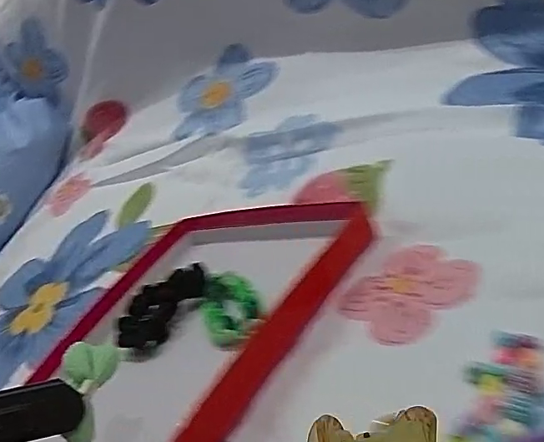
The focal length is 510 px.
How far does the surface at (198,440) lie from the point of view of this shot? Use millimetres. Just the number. 231
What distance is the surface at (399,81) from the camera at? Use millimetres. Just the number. 497
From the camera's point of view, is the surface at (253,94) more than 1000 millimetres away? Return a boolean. False
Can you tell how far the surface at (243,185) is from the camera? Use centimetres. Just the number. 52.8
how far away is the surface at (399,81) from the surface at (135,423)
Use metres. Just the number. 0.392
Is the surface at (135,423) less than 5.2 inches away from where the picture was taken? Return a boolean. False
